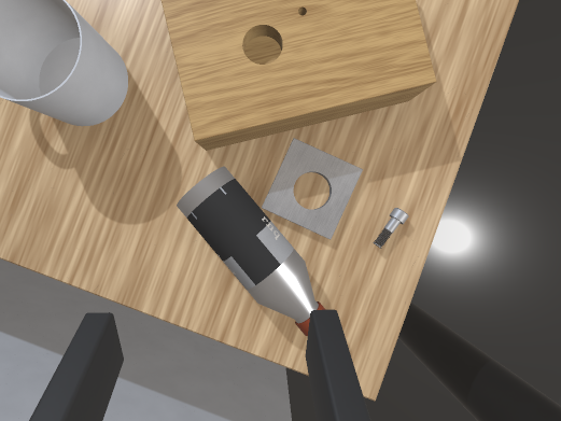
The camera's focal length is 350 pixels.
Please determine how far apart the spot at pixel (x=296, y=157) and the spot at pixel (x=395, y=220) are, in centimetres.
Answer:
11.4
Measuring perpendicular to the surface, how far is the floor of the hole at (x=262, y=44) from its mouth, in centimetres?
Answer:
2.1
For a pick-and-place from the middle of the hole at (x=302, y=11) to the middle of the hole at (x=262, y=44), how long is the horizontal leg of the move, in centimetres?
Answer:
4.5
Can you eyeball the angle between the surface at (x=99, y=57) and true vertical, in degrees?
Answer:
0
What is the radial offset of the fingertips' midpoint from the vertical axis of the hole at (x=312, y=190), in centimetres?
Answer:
8.3
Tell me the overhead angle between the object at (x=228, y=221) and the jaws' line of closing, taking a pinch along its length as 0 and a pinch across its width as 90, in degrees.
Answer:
50
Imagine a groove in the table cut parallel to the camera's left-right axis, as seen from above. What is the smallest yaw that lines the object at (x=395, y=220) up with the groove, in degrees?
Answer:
54
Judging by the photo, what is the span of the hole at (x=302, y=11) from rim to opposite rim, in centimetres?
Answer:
0.7
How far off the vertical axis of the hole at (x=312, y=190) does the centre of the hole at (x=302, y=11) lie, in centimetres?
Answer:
15.4
